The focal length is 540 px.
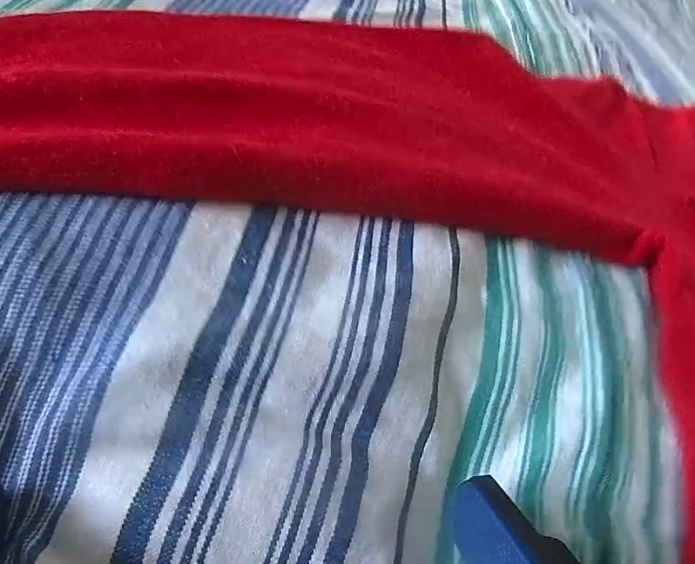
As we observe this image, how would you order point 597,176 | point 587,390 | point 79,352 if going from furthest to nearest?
point 597,176
point 587,390
point 79,352

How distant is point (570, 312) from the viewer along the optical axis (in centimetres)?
17.0

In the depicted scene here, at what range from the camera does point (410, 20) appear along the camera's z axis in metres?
0.264

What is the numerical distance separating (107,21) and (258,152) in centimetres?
8.6

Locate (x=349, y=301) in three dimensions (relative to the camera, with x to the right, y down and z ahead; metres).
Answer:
(0.001, 0.005, 0.140)

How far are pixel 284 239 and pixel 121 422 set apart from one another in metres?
0.065

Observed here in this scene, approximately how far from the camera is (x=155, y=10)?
0.193 metres

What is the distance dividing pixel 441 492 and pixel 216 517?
0.177 feet

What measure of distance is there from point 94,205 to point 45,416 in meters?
0.058

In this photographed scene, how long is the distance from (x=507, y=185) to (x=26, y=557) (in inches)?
6.99

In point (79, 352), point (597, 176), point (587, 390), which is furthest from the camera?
point (597, 176)

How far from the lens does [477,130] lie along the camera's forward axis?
19.7cm

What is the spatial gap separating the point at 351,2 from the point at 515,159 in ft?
0.416

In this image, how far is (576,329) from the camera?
166 mm

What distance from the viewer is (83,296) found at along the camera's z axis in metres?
0.114

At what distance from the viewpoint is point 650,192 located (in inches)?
9.28

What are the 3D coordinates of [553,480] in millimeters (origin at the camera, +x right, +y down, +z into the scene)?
(59, 52, 133)

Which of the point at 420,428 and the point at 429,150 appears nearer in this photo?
the point at 420,428

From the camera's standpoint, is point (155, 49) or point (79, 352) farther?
point (155, 49)

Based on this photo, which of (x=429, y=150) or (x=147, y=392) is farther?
(x=429, y=150)

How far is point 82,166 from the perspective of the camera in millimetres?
129

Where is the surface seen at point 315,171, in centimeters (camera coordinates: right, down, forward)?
(-0.9, -3.2, 15.4)

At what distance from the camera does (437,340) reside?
143 millimetres
